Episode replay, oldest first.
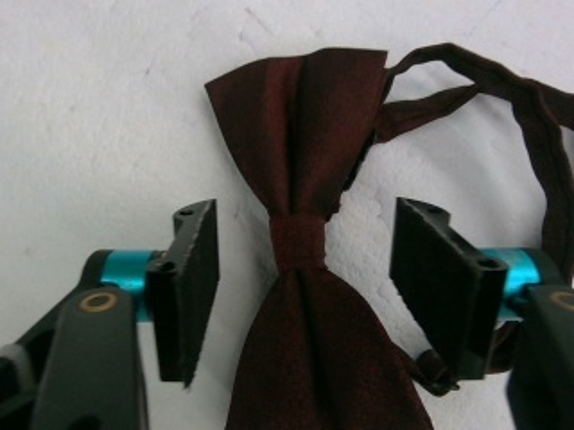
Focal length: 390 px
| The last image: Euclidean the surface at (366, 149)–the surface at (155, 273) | 84 millimeters |
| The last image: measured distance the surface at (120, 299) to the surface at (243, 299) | 63 millimeters |
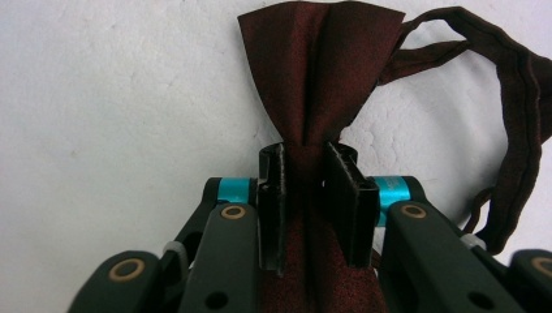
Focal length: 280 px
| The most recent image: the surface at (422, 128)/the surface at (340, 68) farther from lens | The surface at (422, 128) |
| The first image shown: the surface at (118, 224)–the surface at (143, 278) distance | 60 millimeters |
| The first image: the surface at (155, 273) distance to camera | 69 millimeters |
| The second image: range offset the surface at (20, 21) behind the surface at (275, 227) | 28 millimeters |
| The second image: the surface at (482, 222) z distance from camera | 125 millimeters |
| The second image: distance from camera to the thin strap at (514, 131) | 105 millimeters |
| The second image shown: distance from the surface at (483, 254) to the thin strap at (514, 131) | 71 millimeters |
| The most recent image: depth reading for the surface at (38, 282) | 103 millimeters |
